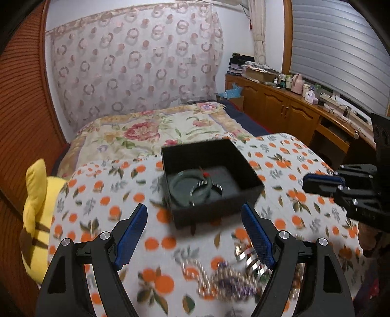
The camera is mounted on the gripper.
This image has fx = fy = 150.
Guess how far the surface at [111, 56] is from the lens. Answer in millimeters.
1238 mm.
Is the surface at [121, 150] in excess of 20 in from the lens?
Yes.
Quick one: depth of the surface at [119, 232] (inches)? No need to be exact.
3 in.
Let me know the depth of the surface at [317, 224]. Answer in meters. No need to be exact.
0.19 m.
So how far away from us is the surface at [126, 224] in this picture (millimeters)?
84 mm.
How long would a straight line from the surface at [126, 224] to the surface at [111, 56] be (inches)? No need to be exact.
80 in.
